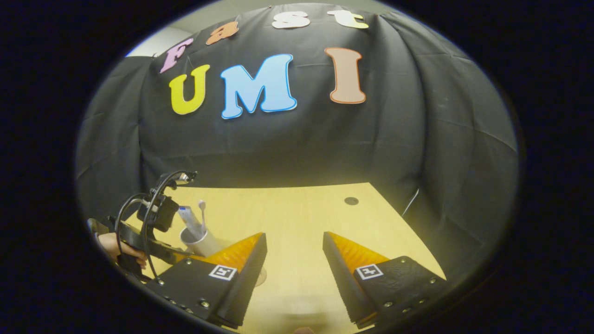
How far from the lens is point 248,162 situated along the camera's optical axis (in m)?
0.634

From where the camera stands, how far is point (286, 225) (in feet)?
1.278

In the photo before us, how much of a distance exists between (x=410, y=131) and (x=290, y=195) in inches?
22.73

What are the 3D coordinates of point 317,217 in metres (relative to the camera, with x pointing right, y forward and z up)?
(0.058, 0.418, -0.156)

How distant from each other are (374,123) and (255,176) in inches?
22.74

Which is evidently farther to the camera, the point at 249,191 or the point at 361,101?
the point at 249,191

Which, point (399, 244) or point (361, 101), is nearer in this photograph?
point (399, 244)

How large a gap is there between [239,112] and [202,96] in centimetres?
26.1

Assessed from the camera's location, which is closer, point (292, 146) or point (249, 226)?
point (249, 226)

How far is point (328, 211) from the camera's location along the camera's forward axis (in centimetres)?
44.4

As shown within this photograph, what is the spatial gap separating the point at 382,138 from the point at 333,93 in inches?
11.10

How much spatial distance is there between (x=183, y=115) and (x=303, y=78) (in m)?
0.642

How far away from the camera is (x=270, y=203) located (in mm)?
506

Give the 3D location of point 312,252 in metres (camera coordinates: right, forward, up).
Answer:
(0.033, 0.289, -0.208)

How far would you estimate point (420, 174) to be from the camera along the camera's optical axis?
1.593 ft

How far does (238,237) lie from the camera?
0.336 m

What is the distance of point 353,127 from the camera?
53.1 cm

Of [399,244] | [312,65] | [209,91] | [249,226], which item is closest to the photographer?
[399,244]

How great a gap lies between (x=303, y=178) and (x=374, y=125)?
0.396 metres

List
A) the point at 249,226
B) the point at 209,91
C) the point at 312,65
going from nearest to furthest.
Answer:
1. the point at 249,226
2. the point at 312,65
3. the point at 209,91

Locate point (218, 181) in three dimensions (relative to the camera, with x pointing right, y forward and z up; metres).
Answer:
(-0.406, 0.687, -0.060)

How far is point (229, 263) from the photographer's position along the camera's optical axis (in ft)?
0.264

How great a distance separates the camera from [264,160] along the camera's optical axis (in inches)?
24.56
